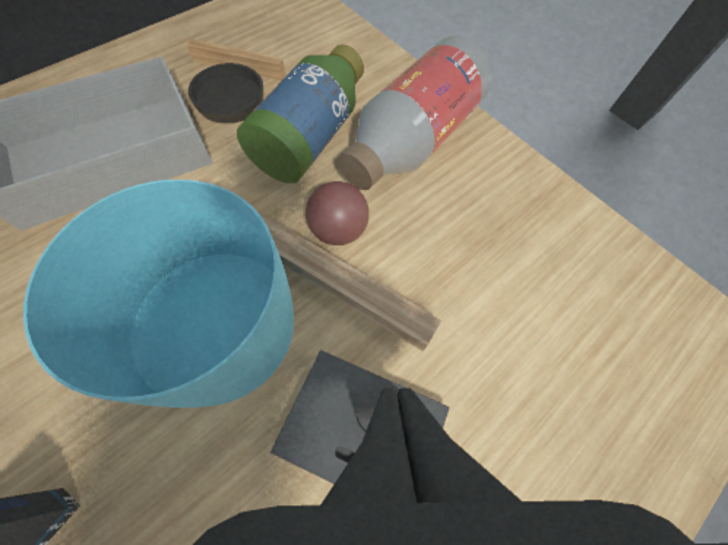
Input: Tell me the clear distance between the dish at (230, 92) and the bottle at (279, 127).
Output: 1.1 in
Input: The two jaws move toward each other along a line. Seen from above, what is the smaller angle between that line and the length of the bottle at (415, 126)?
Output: 51°
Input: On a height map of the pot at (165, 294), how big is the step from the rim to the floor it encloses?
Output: 2.8 in
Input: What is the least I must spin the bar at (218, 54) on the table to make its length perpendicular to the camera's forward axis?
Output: 14°
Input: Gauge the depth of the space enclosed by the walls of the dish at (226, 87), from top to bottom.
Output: 0.3 in
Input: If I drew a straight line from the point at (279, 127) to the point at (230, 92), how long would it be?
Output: 4.6 in
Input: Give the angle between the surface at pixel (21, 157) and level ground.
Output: 0°
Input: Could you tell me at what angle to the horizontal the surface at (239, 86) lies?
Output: 0°
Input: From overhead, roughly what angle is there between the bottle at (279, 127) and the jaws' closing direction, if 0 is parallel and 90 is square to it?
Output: 62°
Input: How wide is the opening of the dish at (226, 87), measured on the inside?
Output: 2.2 in
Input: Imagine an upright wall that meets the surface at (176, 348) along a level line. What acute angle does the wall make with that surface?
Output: 90°
